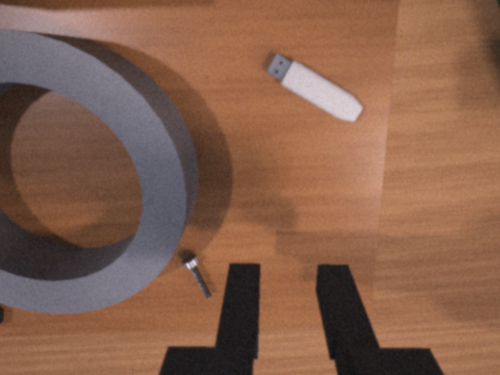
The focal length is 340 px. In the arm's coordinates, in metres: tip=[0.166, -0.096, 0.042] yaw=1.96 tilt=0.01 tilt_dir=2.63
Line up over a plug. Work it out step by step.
Plug: at (314, 88)
Spot straight below the gripper: (283, 237)
Gap right in the image ≈ 0.008 m
Gap up in the image ≈ 0.068 m
Image right, in the arm's axes = (cos(yaw), sin(yaw)) = (cos(1.96), sin(1.96)) = (-0.379, 0.925)
Image up, in the arm's axes = (-sin(yaw), cos(yaw)) = (-0.925, -0.379)
Move = gap right · image right + gap up · image up = 0.008 · (-0.379, 0.925) + 0.068 · (-0.925, -0.379) = (-0.066, -0.018) m
Target = tip + move = (0.166, -0.096) + (-0.066, -0.018) = (0.100, -0.114) m
Distance to move = √((-0.066)² + (-0.018)²) = 0.068 m
Lined up to begin with (within 0.02 m)? 0.068 ≥ 0.02, so no
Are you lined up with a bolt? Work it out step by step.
Bolt: at (192, 263)
Spot straight below the gripper: (283, 237)
Gap right in the image ≈ -0.041 m
Gap up in the image ≈ -0.010 m
Image right, in the arm's axes = (cos(yaw), sin(yaw)) = (cos(1.96), sin(1.96)) = (-0.379, 0.925)
Image up, in the arm's axes = (-sin(yaw), cos(yaw)) = (-0.925, -0.379)
Move = gap right · image right + gap up · image up = -0.041 · (-0.379, 0.925) + (-0.010) · (-0.925, -0.379) = (0.025, -0.034) m
Target = tip + move = (0.166, -0.096) + (0.025, -0.034) = (0.191, -0.130) m
Distance to move = √(0.025² + (-0.034)²) = 0.042 m
Lined up (within 0.02 m)? 0.042 ≥ 0.02, so no
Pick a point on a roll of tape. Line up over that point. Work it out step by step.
Roll of tape: at (144, 133)
Spot straight below the gripper: (283, 237)
Gap right in the image ≈ -0.052 m
Gap up in the image ≈ 0.054 m
Image right, in the arm's axes = (cos(yaw), sin(yaw)) = (cos(1.96), sin(1.96)) = (-0.379, 0.925)
Image up, in the arm's axes = (-sin(yaw), cos(yaw)) = (-0.925, -0.379)
Move = gap right · image right + gap up · image up = -0.052 · (-0.379, 0.925) + 0.054 · (-0.925, -0.379) = (-0.030, -0.069) m
Target = tip + move = (0.166, -0.096) + (-0.030, -0.069) = (0.136, -0.165) m
Distance to move = √((-0.030)² + (-0.069)²) = 0.075 m
Lined up to begin with (within 0.02 m)? 0.075 ≥ 0.02, so no
